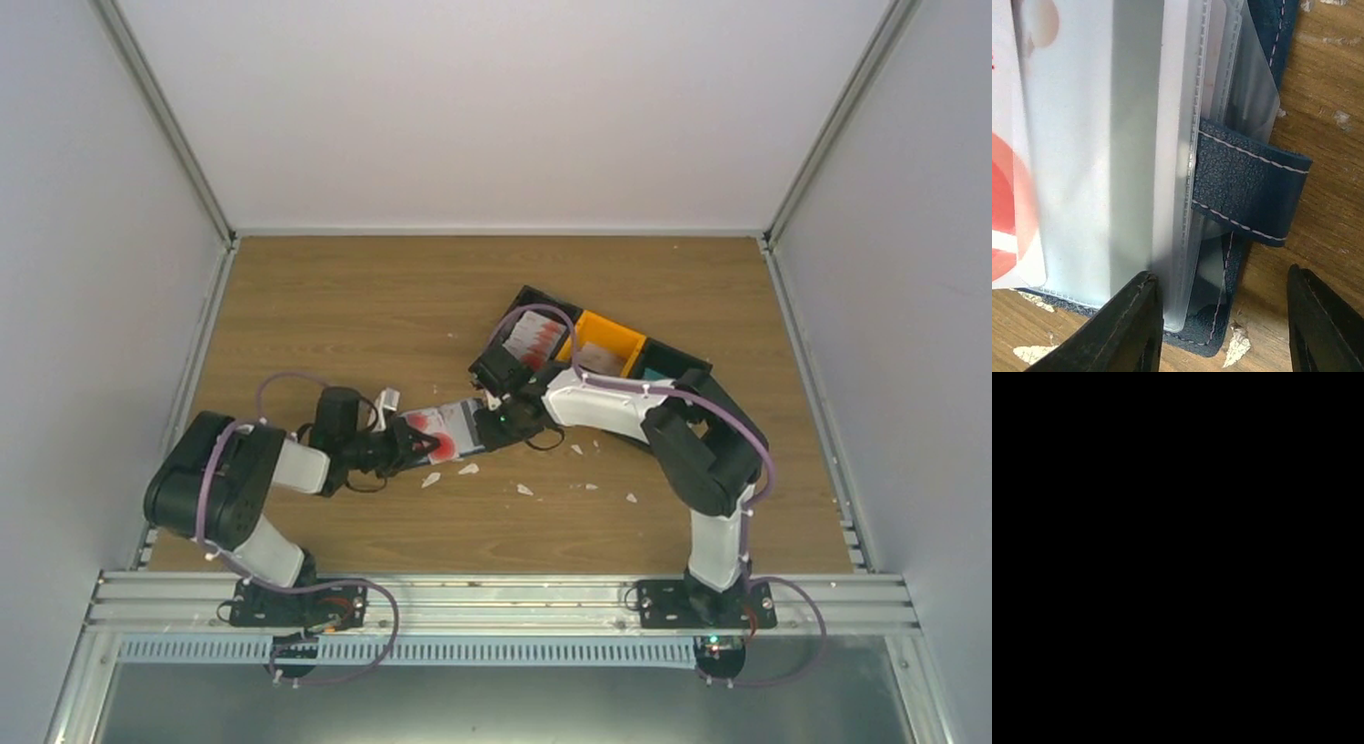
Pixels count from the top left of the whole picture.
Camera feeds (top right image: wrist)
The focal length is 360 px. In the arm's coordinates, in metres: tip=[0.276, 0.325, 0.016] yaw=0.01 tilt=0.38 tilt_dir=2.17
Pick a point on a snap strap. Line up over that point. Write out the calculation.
Snap strap: at (1250, 188)
Where the gripper would land: (1227, 286)
Offset right in the image ≈ 0.008 m
Offset up in the image ≈ 0.030 m
Image right, in the arm's axes = (cos(yaw), sin(yaw)) = (cos(0.01), sin(0.01)) = (1.000, 0.010)
Image up, in the arm's axes = (-sin(yaw), cos(yaw)) = (-0.010, 1.000)
Move = offset right × image right + offset up × image up = 0.008 × (1.000, 0.010) + 0.030 × (-0.010, 1.000) = (0.008, 0.030) m
Target = tip + move = (0.276, 0.325) + (0.008, 0.030) = (0.284, 0.355) m
Length of the move = √(0.008² + 0.030²) = 0.031 m
Lined up before moving (within 0.02 m)? 0.031 ≥ 0.02, so no
